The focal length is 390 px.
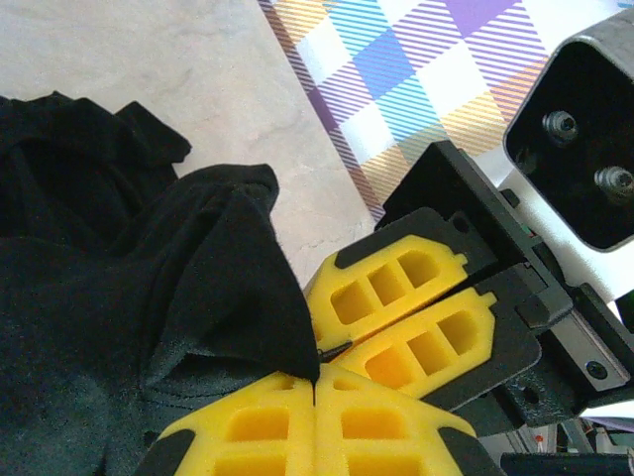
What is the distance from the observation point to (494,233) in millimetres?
125

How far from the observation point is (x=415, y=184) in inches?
5.84

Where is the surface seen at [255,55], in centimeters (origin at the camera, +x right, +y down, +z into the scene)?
(-9.1, -29.7, 62.3)

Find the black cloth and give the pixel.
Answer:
(149, 287)

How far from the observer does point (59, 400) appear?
117 mm

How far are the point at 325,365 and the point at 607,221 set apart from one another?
8.2 centimetres

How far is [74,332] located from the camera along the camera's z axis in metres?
0.121

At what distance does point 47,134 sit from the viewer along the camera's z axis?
0.285 meters

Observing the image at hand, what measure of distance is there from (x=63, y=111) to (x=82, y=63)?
140 millimetres

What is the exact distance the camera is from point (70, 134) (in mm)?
297

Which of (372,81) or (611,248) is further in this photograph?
(372,81)

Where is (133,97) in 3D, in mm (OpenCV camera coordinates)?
(-197, -157, 427)

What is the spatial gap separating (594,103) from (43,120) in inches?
13.19

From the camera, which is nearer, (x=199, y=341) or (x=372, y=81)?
(x=199, y=341)

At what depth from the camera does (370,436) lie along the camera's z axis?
7.2 centimetres

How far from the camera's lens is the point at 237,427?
0.069 meters

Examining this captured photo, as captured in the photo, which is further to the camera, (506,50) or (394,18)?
(394,18)
